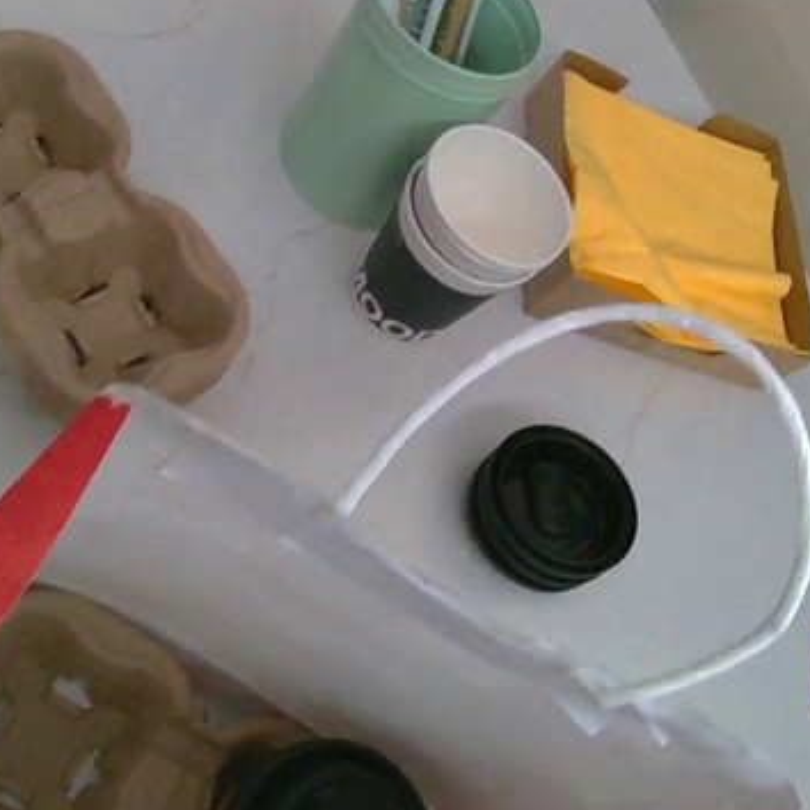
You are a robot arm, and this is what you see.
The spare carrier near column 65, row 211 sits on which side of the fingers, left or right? Left.
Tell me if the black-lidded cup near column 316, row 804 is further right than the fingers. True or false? False.
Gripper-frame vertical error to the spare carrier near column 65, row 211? Down 74 millimeters.
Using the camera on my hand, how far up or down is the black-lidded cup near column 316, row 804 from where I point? Down 230 millimeters.
